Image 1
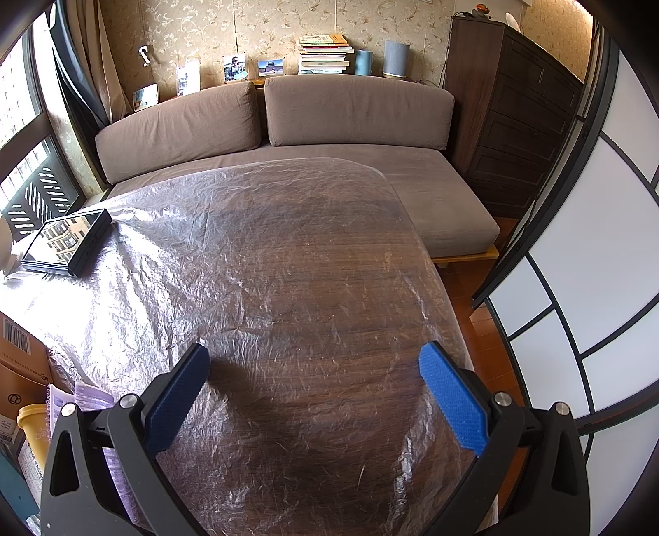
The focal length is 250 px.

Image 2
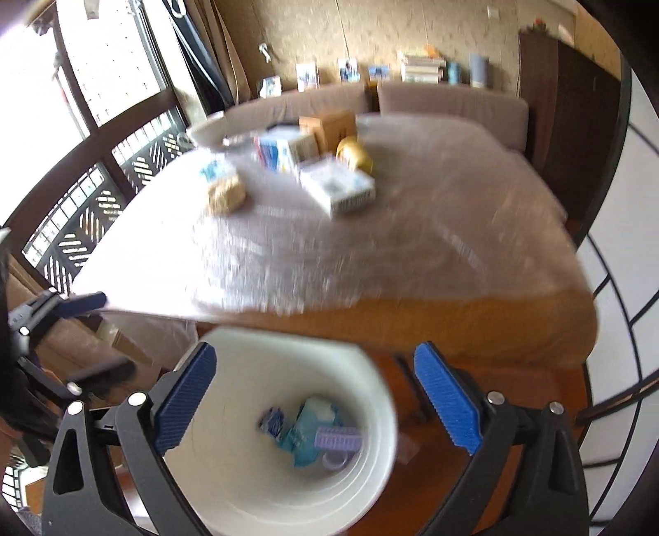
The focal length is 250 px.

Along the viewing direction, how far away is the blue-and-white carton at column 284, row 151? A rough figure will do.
0.29 m
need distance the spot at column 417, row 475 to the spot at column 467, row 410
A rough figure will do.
0.49 m
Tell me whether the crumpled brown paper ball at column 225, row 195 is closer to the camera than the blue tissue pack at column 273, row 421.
yes
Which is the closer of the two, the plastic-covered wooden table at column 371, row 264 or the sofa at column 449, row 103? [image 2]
the plastic-covered wooden table
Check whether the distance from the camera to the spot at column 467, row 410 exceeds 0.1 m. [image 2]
no
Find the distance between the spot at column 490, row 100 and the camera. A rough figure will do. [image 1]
0.76 m
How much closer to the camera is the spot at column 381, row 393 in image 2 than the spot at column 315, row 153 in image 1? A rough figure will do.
0.81 m
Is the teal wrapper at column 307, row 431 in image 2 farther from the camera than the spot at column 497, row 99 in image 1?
no
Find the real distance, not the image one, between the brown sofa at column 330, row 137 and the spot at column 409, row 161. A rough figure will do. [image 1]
0.39 m
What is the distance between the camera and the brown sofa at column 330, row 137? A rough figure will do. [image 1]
1.06 m
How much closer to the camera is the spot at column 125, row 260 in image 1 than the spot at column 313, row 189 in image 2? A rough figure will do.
0.11 m
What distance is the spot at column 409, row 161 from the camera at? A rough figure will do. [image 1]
1.04 m
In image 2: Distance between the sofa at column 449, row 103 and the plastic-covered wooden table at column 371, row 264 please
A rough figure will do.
1.42 m
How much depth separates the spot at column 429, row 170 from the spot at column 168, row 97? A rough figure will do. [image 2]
0.83 m
